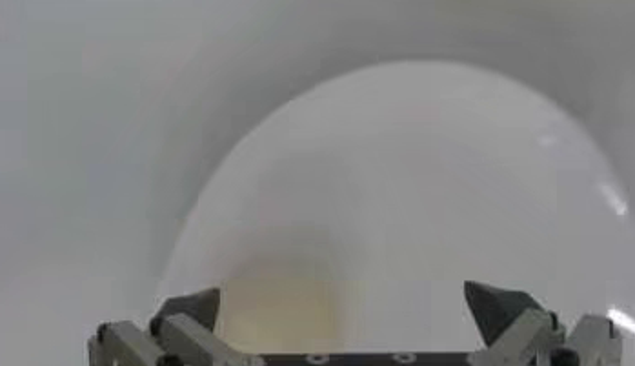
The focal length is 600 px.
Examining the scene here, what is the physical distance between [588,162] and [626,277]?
8.1cm

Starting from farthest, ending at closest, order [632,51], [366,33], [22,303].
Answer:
[632,51] → [366,33] → [22,303]

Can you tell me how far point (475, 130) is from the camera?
0.361 m

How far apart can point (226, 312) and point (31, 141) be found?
0.138 m

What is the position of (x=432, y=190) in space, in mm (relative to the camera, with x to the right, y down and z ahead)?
(70, 4, 367)

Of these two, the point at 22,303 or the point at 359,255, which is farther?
the point at 359,255

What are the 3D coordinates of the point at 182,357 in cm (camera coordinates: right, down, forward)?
(-3.7, 4.7, 16.4)

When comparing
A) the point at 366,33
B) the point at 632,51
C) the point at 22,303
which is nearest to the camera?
the point at 22,303

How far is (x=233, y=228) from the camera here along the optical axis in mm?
327

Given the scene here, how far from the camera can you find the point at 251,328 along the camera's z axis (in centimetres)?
34.0

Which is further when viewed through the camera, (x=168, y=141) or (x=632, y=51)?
(x=632, y=51)

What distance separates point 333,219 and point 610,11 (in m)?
0.238

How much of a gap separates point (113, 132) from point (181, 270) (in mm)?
84

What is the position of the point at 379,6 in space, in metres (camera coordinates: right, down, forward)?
(0.037, -0.107, 0.359)

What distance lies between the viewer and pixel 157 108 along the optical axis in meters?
0.330

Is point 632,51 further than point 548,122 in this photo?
Yes

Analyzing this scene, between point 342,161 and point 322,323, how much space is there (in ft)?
0.314

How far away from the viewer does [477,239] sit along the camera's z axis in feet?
1.240

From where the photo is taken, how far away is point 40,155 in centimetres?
31.7

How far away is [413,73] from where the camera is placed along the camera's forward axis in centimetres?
33.5

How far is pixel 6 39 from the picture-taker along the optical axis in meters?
0.309

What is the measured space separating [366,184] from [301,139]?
53mm

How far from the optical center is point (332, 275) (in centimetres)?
35.6
